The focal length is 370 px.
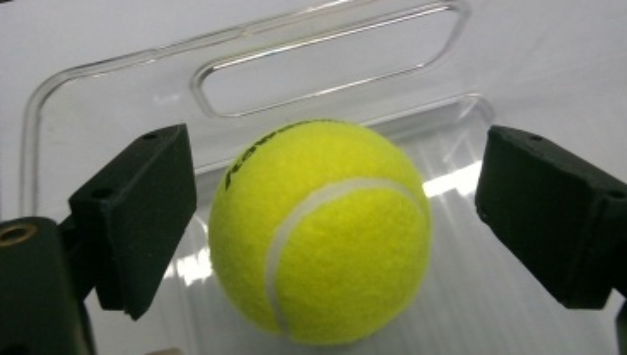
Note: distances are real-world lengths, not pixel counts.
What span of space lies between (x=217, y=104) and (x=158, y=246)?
105 mm

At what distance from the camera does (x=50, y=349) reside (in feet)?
0.153

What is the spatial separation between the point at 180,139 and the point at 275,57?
0.332 feet

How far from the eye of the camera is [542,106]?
0.549 feet

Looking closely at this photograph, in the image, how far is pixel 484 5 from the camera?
0.188 meters

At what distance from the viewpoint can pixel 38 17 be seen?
0.656ft

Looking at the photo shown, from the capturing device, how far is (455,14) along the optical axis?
7.34 inches

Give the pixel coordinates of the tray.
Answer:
(105, 86)

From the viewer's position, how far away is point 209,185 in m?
0.162

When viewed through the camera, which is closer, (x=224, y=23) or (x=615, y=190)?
(x=615, y=190)

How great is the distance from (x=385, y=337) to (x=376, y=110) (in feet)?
0.313

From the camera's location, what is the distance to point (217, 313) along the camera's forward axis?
0.142 metres

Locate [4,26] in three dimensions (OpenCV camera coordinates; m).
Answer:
(-0.166, -0.081, 0.197)

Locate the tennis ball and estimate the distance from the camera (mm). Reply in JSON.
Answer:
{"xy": [320, 231], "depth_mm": 89}

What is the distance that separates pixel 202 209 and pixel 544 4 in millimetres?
196

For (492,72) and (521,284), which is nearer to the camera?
(521,284)

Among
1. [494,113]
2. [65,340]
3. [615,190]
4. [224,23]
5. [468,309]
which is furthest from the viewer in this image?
[224,23]

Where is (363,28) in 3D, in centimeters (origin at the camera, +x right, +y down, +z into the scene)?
(2.5, -7.4, 18.5)

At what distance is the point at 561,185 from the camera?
0.250 feet
